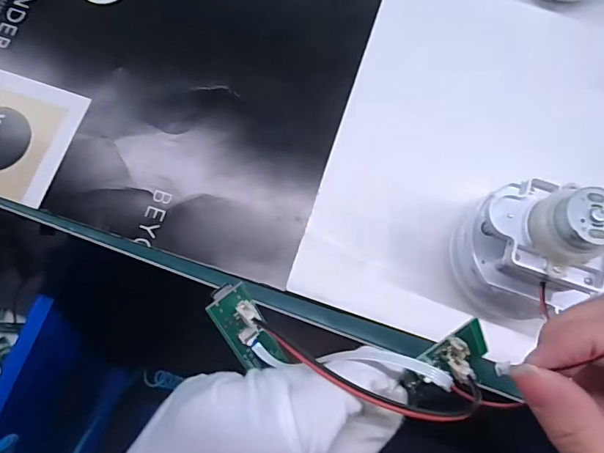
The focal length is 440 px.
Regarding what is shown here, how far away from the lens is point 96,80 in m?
0.280

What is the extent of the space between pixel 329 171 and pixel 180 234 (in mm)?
96

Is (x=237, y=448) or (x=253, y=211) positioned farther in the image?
(x=253, y=211)

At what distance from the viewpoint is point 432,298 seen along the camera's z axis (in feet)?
0.804

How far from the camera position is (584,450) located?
133 millimetres

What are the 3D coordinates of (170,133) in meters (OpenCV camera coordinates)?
(-0.081, -0.057, 0.272)

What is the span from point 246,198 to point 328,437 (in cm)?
15.8

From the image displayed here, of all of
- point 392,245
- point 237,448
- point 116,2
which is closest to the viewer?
point 237,448

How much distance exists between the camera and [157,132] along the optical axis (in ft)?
0.891

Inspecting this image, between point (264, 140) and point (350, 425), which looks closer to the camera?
point (350, 425)

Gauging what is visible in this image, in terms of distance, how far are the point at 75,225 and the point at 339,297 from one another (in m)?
0.160

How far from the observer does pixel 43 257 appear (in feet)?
1.927

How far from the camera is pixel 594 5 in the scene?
292mm

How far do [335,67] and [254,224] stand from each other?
0.116 m

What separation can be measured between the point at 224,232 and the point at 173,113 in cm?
8.5

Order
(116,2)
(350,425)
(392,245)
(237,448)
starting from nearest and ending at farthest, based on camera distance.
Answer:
(237,448), (350,425), (392,245), (116,2)

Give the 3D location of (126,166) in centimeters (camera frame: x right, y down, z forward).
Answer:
(-10.5, -3.6, 26.3)

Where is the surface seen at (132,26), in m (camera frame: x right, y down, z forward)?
(-0.112, -0.133, 0.290)

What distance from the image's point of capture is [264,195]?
26.2cm

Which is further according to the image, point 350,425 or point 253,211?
point 253,211

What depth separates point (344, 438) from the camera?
151 mm

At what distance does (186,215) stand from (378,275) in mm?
118

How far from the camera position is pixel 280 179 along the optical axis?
0.871 ft
